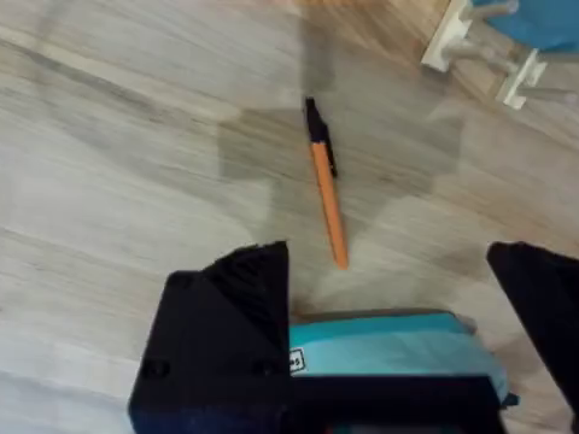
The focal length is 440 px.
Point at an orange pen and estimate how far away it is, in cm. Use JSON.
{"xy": [316, 127], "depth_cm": 32.5}
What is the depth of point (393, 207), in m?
0.365
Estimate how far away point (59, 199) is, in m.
0.334
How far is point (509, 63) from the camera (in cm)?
32.1
